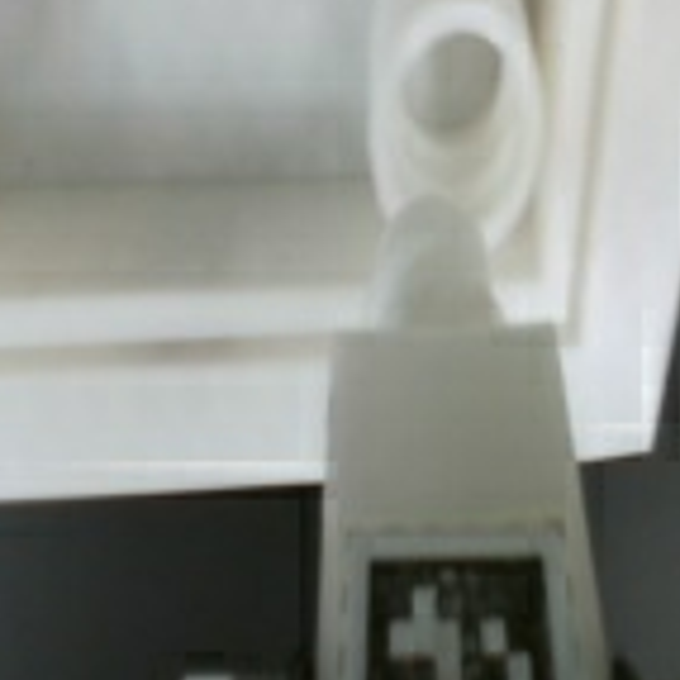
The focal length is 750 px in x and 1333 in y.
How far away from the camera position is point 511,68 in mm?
146

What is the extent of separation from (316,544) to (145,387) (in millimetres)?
71

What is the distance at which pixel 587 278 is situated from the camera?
155 mm

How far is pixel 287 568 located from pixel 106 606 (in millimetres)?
53

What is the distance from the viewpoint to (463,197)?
15.9 centimetres

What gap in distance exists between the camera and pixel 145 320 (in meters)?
0.161

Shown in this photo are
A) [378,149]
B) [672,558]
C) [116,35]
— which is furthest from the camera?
[672,558]

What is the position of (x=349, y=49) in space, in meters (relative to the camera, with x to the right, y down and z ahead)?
(0.002, -0.036, 0.167)

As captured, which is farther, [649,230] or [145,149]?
[145,149]

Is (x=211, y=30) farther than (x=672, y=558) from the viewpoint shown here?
No

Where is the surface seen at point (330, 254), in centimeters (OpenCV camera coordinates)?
(-0.2, -1.0, 16.3)

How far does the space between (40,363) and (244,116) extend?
0.052m

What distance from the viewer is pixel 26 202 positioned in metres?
0.177

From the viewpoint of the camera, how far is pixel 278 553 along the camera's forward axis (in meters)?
0.222

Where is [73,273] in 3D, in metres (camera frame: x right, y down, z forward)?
(-0.055, -0.008, 0.164)

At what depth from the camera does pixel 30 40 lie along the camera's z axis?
0.168 meters

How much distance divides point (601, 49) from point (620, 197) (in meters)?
0.019

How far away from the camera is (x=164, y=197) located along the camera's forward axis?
0.176m

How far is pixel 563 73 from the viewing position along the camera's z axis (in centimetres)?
14.1

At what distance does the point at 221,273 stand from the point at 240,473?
0.091 ft

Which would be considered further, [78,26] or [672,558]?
[672,558]

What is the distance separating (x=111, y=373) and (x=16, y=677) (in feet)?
0.345

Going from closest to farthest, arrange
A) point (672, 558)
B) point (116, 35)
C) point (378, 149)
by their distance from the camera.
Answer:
point (378, 149), point (116, 35), point (672, 558)
